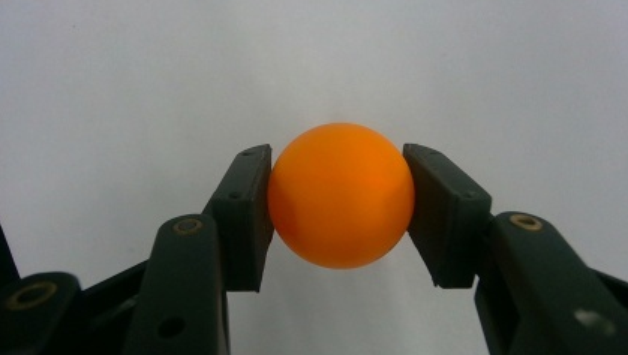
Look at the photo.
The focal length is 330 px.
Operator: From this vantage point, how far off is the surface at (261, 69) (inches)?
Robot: 6.0 in.
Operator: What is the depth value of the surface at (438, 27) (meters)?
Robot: 0.150 m.
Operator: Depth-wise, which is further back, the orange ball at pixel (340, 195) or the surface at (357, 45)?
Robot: The surface at (357, 45).
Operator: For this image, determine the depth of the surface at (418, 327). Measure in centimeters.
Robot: 15.3 cm.
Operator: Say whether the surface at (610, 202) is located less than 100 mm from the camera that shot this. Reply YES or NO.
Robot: NO.
